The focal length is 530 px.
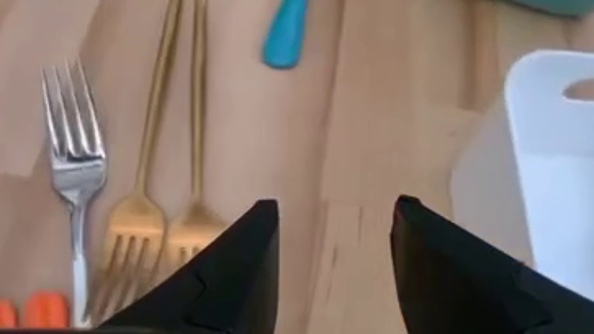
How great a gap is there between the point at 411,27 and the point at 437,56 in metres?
0.024

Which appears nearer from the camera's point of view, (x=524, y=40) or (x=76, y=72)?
(x=76, y=72)

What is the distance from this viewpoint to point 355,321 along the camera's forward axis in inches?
9.48

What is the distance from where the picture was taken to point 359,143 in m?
0.275

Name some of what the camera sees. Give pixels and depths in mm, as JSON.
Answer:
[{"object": "silver fork", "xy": [74, 141], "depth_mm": 259}]

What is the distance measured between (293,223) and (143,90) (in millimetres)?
105

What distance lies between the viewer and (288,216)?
0.256 metres

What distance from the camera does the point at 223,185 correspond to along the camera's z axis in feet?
0.849

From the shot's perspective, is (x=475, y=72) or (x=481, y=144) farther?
(x=475, y=72)

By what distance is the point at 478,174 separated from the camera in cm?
22.8

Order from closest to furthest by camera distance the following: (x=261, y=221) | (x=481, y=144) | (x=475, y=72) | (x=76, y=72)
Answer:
(x=261, y=221), (x=481, y=144), (x=76, y=72), (x=475, y=72)

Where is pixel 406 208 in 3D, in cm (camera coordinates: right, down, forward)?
(2.1, 0.8, 10.4)

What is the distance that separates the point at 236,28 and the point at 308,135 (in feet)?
0.250

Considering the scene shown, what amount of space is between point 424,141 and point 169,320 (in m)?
0.235

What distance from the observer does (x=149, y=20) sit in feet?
0.956

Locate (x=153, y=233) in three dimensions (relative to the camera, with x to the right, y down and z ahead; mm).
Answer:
(-66, 30, 245)

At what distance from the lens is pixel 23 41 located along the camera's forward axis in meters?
0.279

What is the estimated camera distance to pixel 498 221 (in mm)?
205
